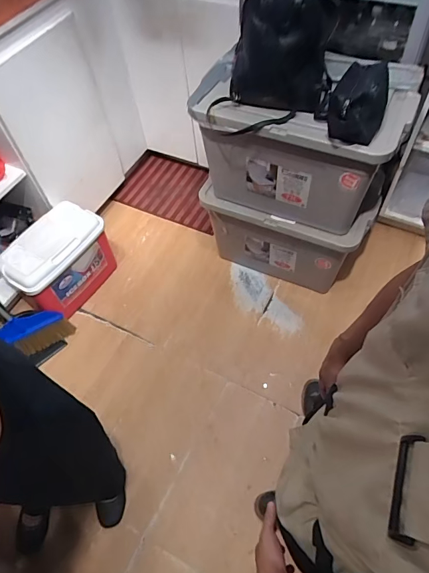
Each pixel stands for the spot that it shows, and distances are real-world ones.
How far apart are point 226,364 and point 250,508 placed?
498 millimetres

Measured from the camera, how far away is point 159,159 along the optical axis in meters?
2.215

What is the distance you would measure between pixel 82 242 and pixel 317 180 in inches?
35.96

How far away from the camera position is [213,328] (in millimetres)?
1630

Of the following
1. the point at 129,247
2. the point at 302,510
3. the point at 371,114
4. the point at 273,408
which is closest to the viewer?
the point at 302,510

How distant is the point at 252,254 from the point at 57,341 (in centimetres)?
88.0

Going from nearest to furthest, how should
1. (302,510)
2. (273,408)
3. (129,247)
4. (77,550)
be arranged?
(302,510)
(77,550)
(273,408)
(129,247)

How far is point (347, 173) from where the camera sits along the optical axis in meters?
1.147

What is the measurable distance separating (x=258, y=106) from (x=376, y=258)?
34.79 inches

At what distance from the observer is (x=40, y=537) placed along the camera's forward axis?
1253mm

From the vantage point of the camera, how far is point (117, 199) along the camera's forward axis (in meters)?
2.080

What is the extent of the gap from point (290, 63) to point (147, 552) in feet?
4.882

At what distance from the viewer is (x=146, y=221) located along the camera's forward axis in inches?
79.65

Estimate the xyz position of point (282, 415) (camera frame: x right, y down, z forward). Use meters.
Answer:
(0.244, 0.460, 1.428)

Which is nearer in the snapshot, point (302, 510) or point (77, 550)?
point (302, 510)

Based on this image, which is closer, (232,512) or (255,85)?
(255,85)

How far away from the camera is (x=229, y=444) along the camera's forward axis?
139.3cm

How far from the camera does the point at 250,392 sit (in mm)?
1491

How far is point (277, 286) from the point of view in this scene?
1736 mm

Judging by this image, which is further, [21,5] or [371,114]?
[21,5]

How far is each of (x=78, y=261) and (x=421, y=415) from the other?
1.474 meters

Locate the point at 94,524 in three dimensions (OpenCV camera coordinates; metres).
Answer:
(-0.378, 0.748, 1.257)

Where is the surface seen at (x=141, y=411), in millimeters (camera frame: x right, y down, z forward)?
(-266, 455, 1458)
